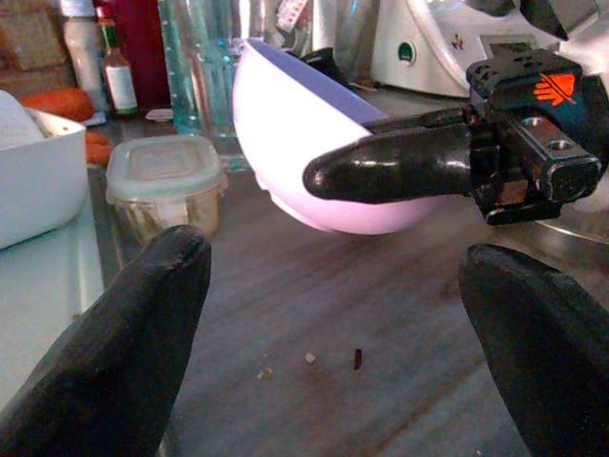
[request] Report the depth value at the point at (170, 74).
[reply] About 0.37 m.
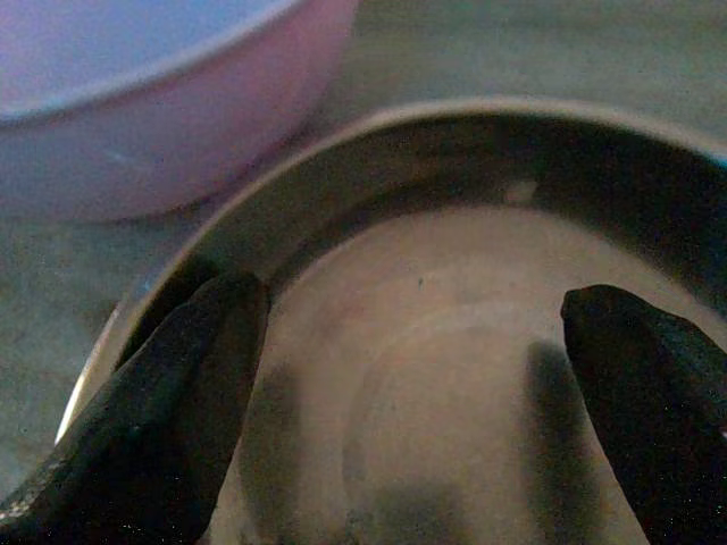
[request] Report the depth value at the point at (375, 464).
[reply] About 0.10 m.
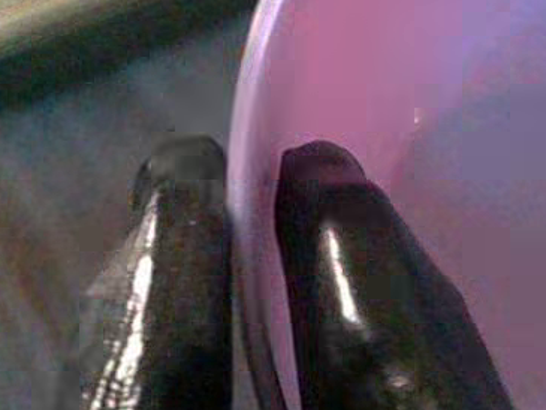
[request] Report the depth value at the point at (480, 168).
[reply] About 0.13 m.
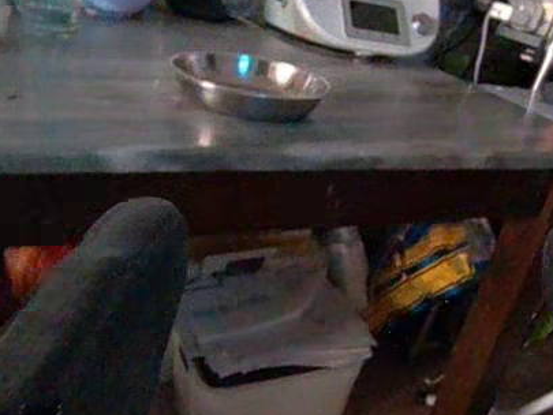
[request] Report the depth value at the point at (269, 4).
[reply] About 0.97 m.
